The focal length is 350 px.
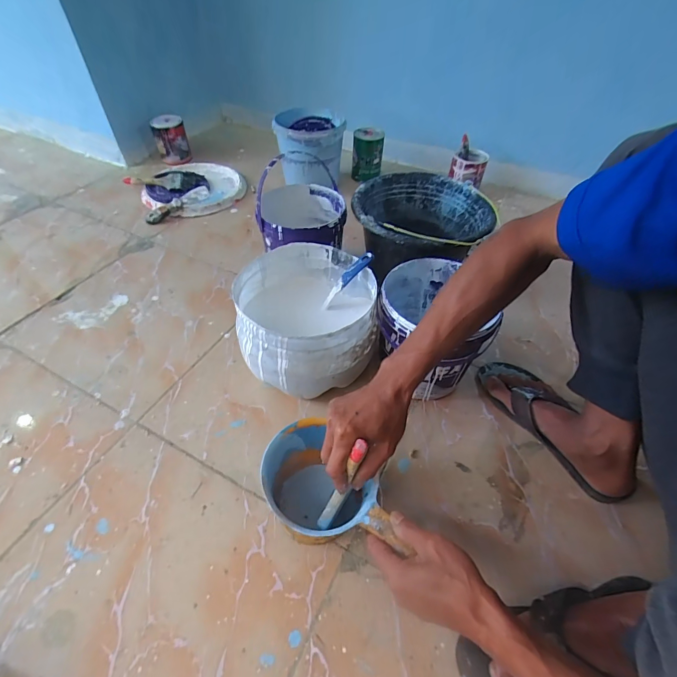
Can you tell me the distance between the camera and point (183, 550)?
1.557ft

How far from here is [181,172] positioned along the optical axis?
1.117 metres

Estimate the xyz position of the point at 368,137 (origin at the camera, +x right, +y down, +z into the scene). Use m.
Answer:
(0.096, -0.647, 1.138)

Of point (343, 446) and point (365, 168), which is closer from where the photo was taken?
point (343, 446)

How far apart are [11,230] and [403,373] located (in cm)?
110.9

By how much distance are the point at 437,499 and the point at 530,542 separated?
5.25 inches

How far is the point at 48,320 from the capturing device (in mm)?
743

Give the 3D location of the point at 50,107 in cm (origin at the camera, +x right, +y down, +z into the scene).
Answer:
(-97.1, -77.9, 119.0)

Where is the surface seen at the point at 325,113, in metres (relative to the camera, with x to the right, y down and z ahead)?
(-0.035, -0.621, 0.975)

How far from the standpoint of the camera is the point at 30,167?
3.844ft

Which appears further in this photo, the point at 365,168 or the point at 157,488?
the point at 365,168

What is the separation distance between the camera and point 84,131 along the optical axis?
119.7cm

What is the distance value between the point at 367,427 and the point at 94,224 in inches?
39.08

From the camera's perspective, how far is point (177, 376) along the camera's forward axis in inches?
25.66

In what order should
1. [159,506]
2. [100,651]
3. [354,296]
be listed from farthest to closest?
[354,296], [159,506], [100,651]

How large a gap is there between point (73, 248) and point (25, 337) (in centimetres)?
30.3

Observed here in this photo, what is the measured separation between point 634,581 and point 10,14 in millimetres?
1869

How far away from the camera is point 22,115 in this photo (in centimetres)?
125.7

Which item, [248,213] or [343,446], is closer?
[343,446]

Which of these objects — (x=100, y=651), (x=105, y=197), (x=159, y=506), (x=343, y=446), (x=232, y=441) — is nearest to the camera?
(x=343, y=446)

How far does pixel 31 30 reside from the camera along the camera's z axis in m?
1.004

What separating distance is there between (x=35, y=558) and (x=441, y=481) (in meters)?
0.570

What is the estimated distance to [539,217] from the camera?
1.243 ft
